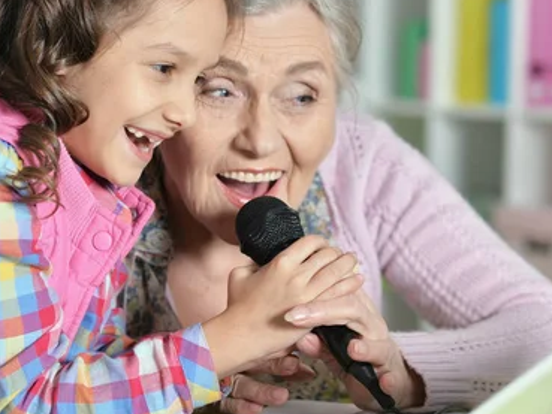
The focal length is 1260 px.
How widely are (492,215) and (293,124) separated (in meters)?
2.33

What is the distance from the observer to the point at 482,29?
366 cm

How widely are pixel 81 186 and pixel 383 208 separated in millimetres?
577

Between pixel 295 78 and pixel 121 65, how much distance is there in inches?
12.3

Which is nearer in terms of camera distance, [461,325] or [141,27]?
[141,27]

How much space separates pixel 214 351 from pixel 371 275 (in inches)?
21.6

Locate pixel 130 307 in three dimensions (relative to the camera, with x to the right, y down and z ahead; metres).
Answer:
(-0.17, 0.12, 1.48)

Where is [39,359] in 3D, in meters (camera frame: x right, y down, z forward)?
(-0.20, 0.13, 1.06)

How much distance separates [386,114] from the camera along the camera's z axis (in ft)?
13.9

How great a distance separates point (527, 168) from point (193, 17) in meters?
2.58

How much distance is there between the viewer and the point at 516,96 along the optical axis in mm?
3494

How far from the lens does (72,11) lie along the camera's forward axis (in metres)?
1.12

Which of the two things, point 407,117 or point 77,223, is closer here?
point 77,223

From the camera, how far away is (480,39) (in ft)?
12.0

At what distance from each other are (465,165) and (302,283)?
3025 millimetres

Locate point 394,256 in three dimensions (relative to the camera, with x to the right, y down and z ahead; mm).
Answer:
(150, 63, 1600)

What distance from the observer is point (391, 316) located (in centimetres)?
419

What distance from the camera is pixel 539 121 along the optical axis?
11.7ft

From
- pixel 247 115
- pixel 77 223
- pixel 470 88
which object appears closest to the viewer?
pixel 77 223

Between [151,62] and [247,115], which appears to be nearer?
[151,62]

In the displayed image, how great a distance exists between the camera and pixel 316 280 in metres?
1.09

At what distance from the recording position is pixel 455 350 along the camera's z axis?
136 cm

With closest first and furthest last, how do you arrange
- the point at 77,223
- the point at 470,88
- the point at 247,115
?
the point at 77,223, the point at 247,115, the point at 470,88
